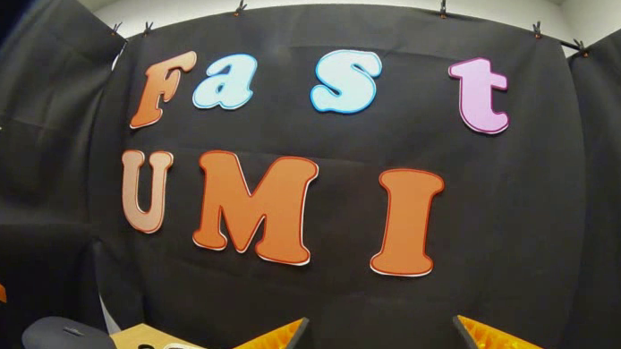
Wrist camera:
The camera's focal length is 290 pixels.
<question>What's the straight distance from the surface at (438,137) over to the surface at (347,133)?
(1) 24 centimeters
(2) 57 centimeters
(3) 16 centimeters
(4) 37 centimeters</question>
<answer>1</answer>
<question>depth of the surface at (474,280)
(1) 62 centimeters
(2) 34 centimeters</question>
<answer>1</answer>
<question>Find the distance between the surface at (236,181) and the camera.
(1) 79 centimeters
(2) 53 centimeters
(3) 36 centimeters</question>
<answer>1</answer>
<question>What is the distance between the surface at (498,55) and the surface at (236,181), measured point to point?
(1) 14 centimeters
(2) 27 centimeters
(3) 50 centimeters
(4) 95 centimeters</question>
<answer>4</answer>
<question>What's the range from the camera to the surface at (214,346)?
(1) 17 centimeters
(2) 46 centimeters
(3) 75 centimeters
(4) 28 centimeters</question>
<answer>3</answer>
